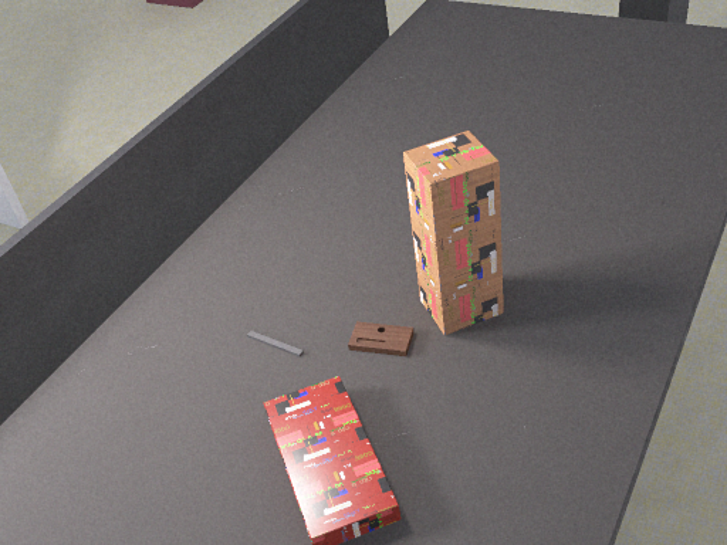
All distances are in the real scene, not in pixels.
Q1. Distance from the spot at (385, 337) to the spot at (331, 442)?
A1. Around 18.8 centimeters.

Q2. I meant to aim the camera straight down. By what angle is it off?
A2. Around 49°.

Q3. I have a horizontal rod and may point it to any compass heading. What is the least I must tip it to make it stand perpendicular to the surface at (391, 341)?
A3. Around 88°.

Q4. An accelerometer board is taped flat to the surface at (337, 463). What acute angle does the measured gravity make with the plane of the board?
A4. Around 90°.

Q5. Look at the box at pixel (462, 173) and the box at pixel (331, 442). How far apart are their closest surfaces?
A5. Around 15.4 centimeters.

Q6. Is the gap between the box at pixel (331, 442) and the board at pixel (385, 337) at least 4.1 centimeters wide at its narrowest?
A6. Yes.

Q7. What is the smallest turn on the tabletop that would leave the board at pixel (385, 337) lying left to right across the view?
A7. Around 16°.

